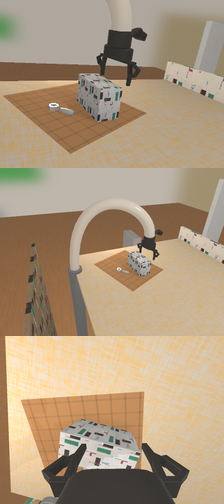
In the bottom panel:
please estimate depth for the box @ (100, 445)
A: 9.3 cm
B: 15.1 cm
B: 15.1 cm
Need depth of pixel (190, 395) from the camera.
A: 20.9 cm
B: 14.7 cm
A: 20.9 cm
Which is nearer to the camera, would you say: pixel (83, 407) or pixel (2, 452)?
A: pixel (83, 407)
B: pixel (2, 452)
A: pixel (83, 407)
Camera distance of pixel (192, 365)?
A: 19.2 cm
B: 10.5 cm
A: 19.2 cm
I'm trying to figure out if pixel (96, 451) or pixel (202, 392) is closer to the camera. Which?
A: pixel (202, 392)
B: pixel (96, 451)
B: pixel (96, 451)
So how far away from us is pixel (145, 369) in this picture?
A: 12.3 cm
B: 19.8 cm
B: 19.8 cm
